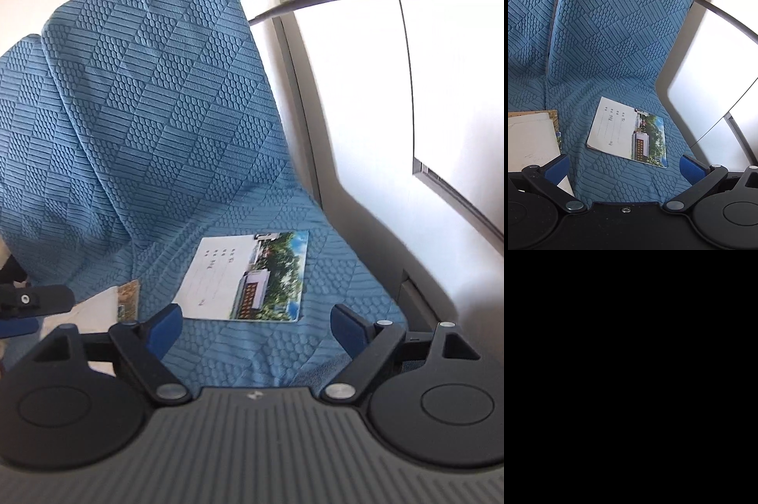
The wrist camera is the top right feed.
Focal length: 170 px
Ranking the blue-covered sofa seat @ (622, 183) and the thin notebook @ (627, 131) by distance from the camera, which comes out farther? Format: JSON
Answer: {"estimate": "thin notebook"}
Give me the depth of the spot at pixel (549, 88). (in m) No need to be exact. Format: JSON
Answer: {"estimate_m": 0.44}
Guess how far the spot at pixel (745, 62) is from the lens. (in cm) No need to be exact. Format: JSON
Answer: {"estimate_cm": 40}
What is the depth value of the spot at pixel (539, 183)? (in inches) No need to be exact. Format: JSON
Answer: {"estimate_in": 3}
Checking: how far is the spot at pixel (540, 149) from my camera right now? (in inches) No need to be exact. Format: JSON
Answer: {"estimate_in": 11}
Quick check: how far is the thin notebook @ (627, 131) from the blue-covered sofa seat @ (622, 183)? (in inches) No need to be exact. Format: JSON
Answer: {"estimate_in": 6}
